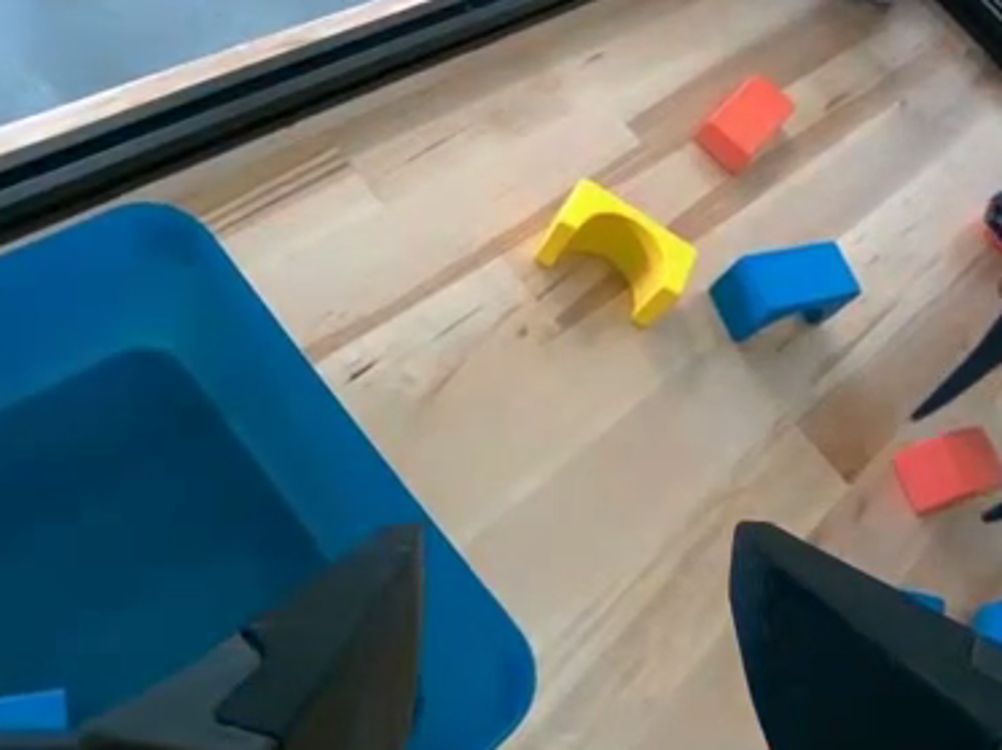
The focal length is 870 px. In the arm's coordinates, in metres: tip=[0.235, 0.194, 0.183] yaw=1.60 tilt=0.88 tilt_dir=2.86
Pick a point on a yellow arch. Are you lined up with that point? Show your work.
Yellow arch: pixel (605, 229)
Going straight down, the gripper lands at: (332, 746)
Gap right in the image ≈ 0.095 m
Gap up in the image ≈ 0.215 m
Image right, in the arm's axes = (cos(yaw), sin(yaw)) = (cos(1.60), sin(1.60)) = (-0.029, 1.000)
Image up, in the arm's axes = (-sin(yaw), cos(yaw)) = (-1.000, -0.029)
Move = gap right × image right + gap up × image up = 0.095 × (-0.029, 1.000) + 0.215 × (-1.000, -0.029) = (-0.218, 0.089) m
New position = tip + move = (0.235, 0.194) + (-0.218, 0.089) = (0.017, 0.283) m
Length of the move = √((-0.218)² + 0.089²) = 0.235 m
Lined up (within 0.02 m)? 0.235 ≥ 0.02, so no
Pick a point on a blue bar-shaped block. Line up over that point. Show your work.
Blue bar-shaped block: pixel (28, 711)
Going straight down, the gripper lands at: (332, 746)
Gap right in the image ≈ -0.085 m
Gap up in the image ≈ 0.001 m
Image right, in the arm's axes = (cos(yaw), sin(yaw)) = (cos(1.60), sin(1.60)) = (-0.029, 1.000)
Image up, in the arm's axes = (-sin(yaw), cos(yaw)) = (-1.000, -0.029)
Move = gap right × image right + gap up × image up = -0.085 × (-0.029, 1.000) + 0.001 × (-1.000, -0.029) = (0.001, -0.085) m
New position = tip + move = (0.235, 0.194) + (0.001, -0.085) = (0.236, 0.109) m
Length of the move = √(0.001² + (-0.085)²) = 0.085 m
Lined up before the move (within 0.02 m)? 0.085 ≥ 0.02, so no
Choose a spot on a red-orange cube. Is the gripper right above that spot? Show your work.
Red-orange cube: pixel (756, 111)
Going straight down, the gripper lands at: (332, 746)
Gap right in the image ≈ 0.191 m
Gap up in the image ≈ 0.323 m
Image right, in the arm's axes = (cos(yaw), sin(yaw)) = (cos(1.60), sin(1.60)) = (-0.029, 1.000)
Image up, in the arm's axes = (-sin(yaw), cos(yaw)) = (-1.000, -0.029)
Move = gap right × image right + gap up × image up = 0.191 × (-0.029, 1.000) + 0.323 × (-1.000, -0.029) = (-0.329, 0.182) m
New position = tip + move = (0.235, 0.194) + (-0.329, 0.182) = (-0.094, 0.376) m
Length of the move = √((-0.329)² + 0.182²) = 0.376 m
Lined up (within 0.02 m)? 0.376 ≥ 0.02, so no
